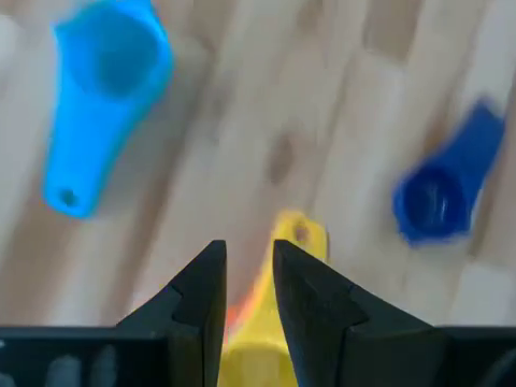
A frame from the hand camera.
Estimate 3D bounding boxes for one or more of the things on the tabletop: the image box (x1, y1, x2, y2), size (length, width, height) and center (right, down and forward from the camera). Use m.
dark blue measuring spoon: [393, 100, 505, 245]; [0.121, 0.053, 0.022]; [0.139, -0.011, 0.262] m

